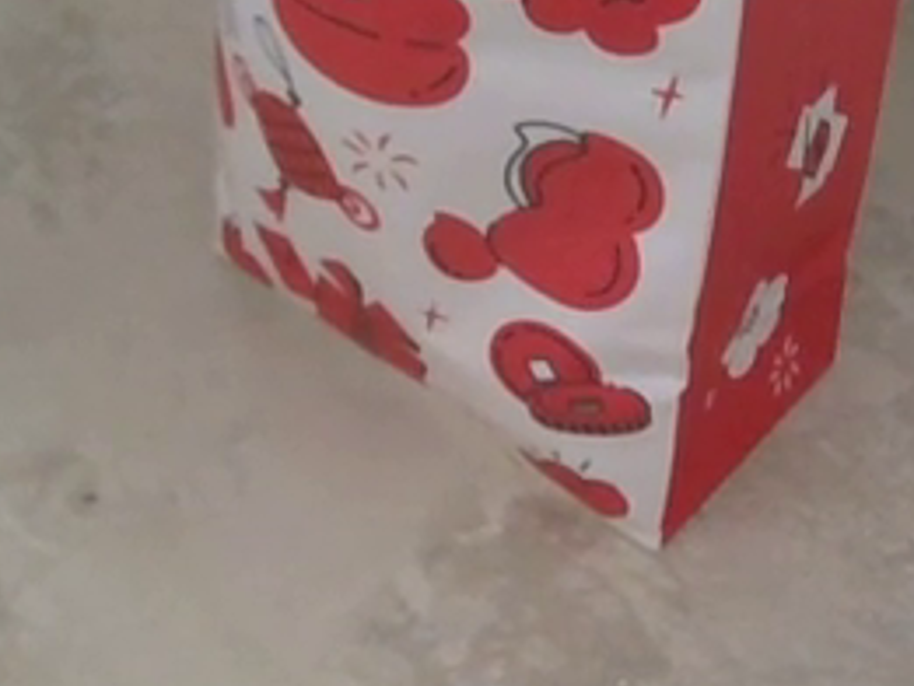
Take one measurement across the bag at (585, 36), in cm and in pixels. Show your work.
Physical size ≈ 18.6 cm
Opposite edges: (222, 36), (891, 36)
Size in the image = 891 − 222 = 669 px
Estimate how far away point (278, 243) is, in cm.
45.1
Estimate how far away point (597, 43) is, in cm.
31.3
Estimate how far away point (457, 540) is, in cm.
44.2
